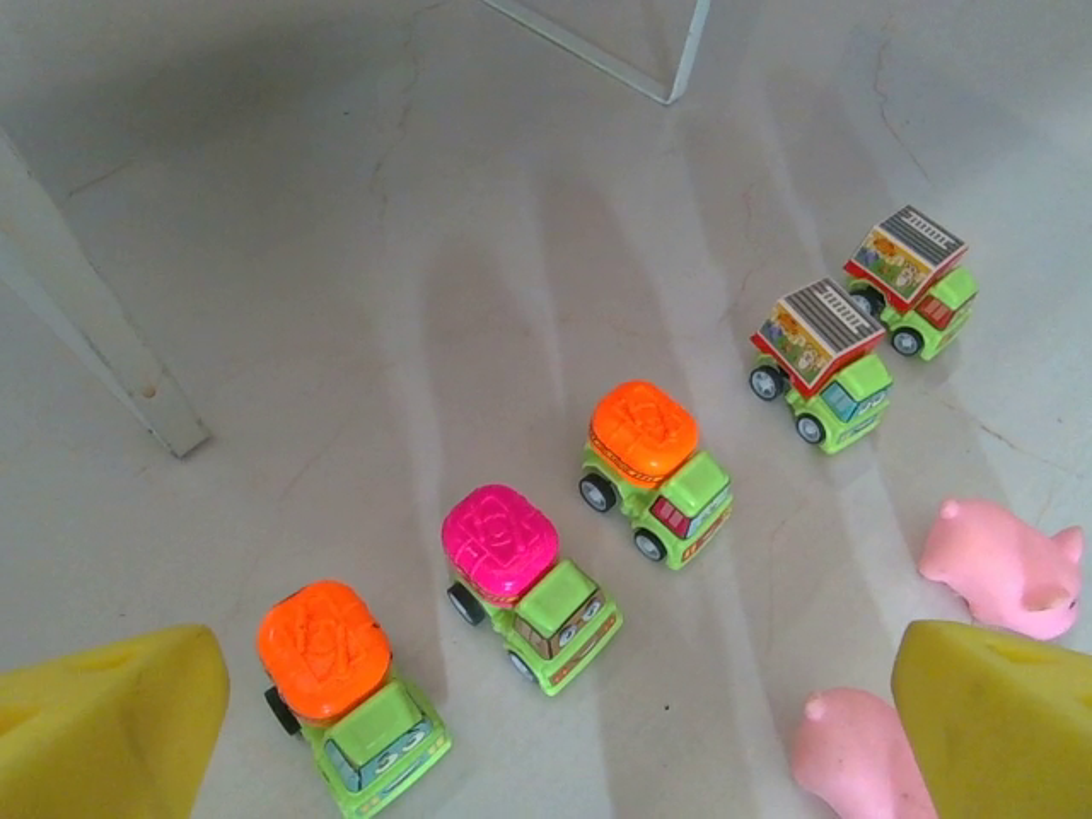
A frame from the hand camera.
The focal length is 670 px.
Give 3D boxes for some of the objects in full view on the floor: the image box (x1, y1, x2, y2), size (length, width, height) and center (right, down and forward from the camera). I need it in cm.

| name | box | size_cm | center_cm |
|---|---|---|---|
| green toy truck | [442, 485, 623, 696] | [5.0, 2.8, 3.4] | [-0.7, 4.9, 18.0] |
| green toy truck | [578, 380, 734, 570] | [4.7, 2.8, 3.6] | [3.2, 2.2, 20.2] |
| green toy truck | [749, 278, 892, 454] | [4.7, 2.9, 3.7] | [9.6, -1.2, 23.2] |

